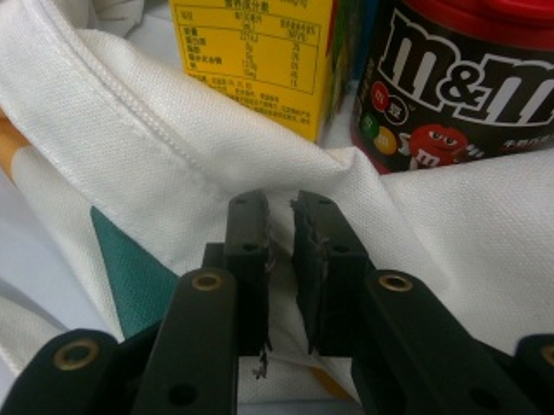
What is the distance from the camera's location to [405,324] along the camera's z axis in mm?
57

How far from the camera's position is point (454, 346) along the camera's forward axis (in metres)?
0.053

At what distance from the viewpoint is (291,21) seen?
3.78 inches

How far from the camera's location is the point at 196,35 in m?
0.104

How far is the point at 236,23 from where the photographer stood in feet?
0.325

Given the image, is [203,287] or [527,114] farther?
[527,114]

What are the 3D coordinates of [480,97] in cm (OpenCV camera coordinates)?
(5.0, -2.7, 9.9)

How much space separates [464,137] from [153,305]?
0.095 m

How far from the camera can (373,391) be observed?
65 mm

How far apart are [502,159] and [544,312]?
0.039 metres

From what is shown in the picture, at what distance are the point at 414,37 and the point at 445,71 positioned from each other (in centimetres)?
1.2

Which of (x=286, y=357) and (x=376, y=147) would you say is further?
(x=376, y=147)

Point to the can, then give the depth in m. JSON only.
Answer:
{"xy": [482, 78], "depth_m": 0.095}

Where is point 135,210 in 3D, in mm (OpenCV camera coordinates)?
(-39, 1, 101)

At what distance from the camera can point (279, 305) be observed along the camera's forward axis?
93 millimetres

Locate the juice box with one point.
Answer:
(257,44)

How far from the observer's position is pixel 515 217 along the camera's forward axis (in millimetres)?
95

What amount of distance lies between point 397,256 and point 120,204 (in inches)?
3.00

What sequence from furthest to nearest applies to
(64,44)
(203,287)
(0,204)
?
(0,204) → (64,44) → (203,287)
